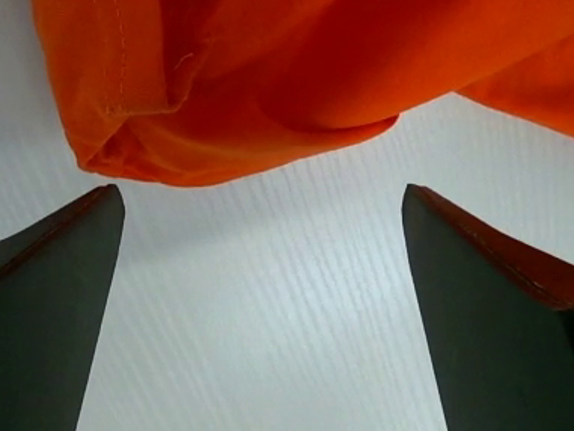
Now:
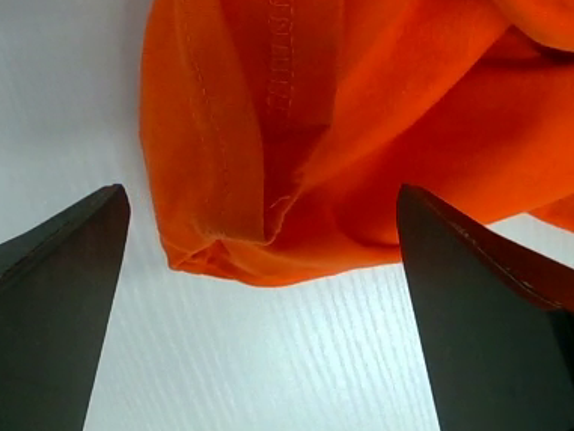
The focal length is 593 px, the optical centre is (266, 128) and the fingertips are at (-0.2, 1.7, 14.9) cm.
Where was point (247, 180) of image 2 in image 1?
[145, 41]
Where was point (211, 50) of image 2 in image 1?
out of view
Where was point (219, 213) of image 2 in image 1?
[118, 85]
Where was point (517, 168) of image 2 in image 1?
[449, 38]
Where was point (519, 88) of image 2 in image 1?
out of view
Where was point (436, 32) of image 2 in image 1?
out of view
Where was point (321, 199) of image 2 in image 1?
[244, 82]
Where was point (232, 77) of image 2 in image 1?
out of view
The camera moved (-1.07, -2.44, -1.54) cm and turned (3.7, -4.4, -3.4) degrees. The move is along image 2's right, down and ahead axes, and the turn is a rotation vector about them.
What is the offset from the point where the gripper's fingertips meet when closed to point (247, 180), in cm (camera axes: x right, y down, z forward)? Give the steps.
In image 1: (145, 41)
Lens distortion: small
Without the rotation = (145, 41) rotated by (-3.7, 4.4, 3.4) degrees = (197, 75)
Shift in y = 75 - 180 = -105 px
Pixels from centre = 75 - 128 = -53 px
Depth = (focal length * move down - pixels from centre * move ahead) / shift = (593 * (-2.44) - (-53) * (-1.54)) / (-105) = (-1446.92 - 81.62) / (-105) = -1528.54 / (-105) = 14.6 cm
Right of the camera = (x - centre x) * depth / focal length = (247 - 266) * 14.6 / 593 = -0.5 cm
Down from the camera = (y - centre y) * depth / focal length = (180 - 128) * 14.6 / 593 = 1.3 cm
From the fingertips = (right, down, depth) - fingertips = (-0.5, 1.3, 14.6) - (-0.2, 1.7, 14.9) = (-0.3, -0.4, -0.3) cm
Between the fingers? yes
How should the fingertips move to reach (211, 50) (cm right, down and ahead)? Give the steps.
In image 1: out of view, so can't triangulate
Estimated depth ≈ 13.9 cm
Right of the camera = (x - centre x) * depth / focal length = (211 - 266) * 13.9 / 593 = -1.3 cm
Down from the camera = (y - centre y) * depth / focal length = (50 - 128) * 13.9 / 593 = -1.8 cm
From the fingertips = (right, down, depth) - fingertips = (-1.3, -1.8, 13.9) - (-0.2, 1.7, 14.9) = (-1.1, -3.5, -1.0) cm
Between the fingers? no
